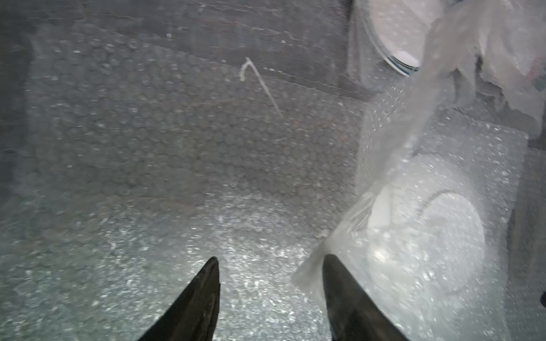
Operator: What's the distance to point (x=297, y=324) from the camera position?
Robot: I'd estimate 19.4 cm.
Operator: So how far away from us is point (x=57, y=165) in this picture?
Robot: Around 15.3 cm.
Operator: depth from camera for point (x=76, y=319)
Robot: Somewhere near 14.9 cm.
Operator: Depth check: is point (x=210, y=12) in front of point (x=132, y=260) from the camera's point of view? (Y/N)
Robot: N.
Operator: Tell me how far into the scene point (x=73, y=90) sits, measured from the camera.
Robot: Around 16.0 cm.
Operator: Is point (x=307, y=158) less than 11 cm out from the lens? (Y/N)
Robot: N.
